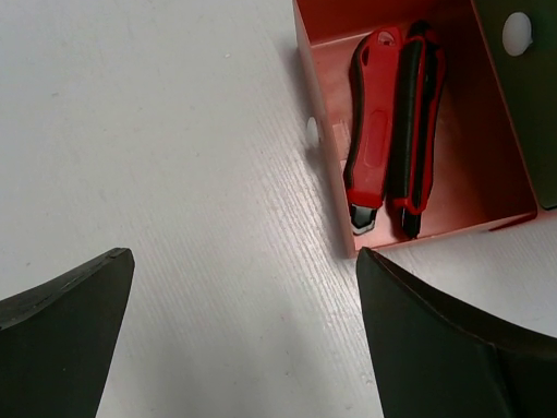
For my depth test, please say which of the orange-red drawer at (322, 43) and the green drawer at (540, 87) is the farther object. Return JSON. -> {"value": "orange-red drawer"}
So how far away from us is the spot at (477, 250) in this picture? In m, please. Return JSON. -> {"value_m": 0.317}
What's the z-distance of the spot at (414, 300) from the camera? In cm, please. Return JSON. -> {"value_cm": 10.0}
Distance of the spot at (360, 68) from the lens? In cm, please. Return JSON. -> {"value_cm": 32.6}
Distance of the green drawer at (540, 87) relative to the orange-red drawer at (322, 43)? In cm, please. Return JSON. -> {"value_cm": 18.0}
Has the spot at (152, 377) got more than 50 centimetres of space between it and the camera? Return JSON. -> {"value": false}
